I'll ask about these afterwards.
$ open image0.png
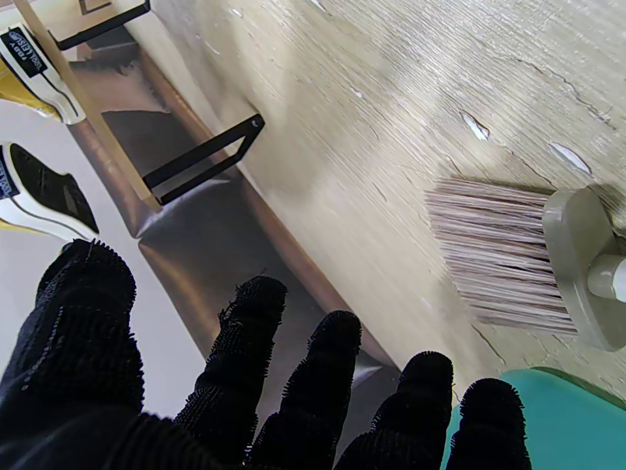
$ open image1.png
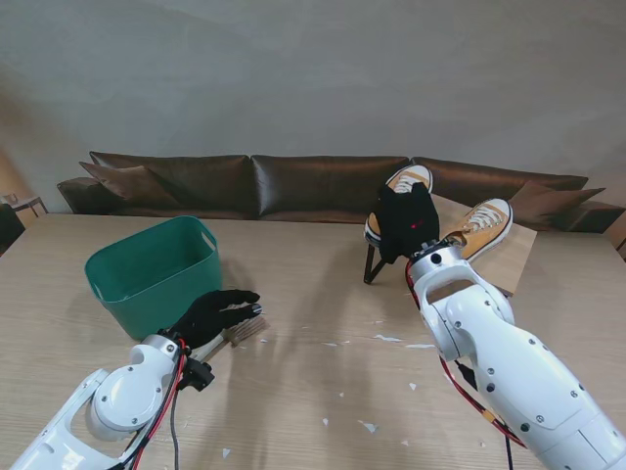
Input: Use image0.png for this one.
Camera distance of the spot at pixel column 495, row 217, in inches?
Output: Roughly 7.1in.
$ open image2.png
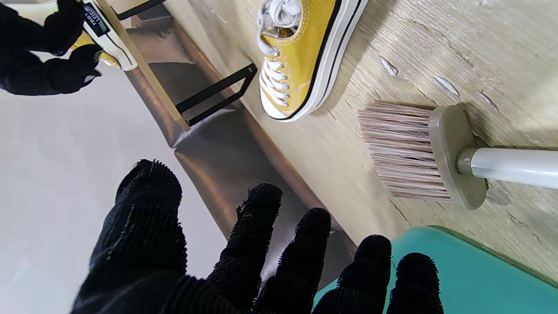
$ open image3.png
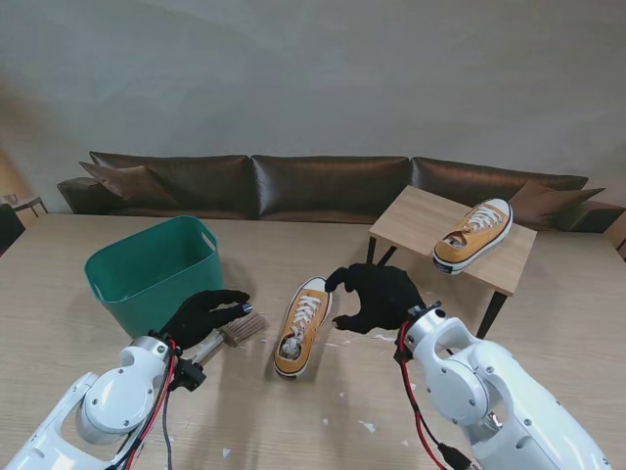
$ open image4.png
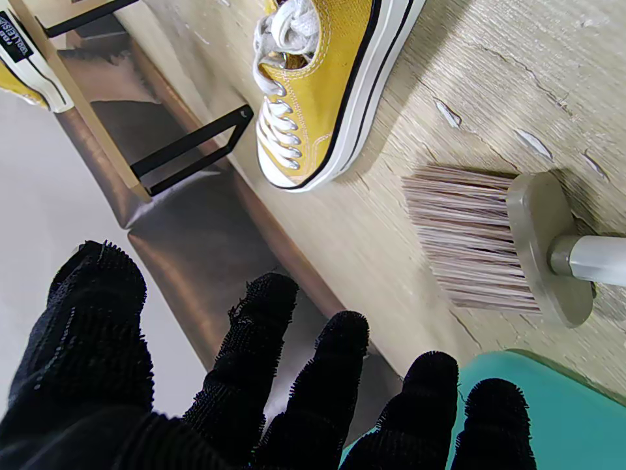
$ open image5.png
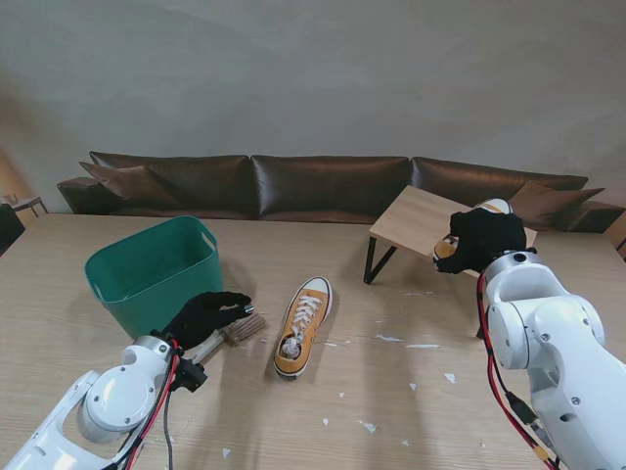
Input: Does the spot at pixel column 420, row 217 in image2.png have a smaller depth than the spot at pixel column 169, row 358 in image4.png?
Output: Yep.
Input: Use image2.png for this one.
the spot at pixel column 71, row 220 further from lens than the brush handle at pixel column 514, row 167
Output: Yep.
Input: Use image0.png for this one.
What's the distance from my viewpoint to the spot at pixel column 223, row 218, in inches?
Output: Roughly 22.2in.
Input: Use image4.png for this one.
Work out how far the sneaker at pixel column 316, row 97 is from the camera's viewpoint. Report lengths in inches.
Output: Roughly 7.5in.
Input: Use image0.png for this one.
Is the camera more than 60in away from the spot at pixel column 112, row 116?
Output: Nope.
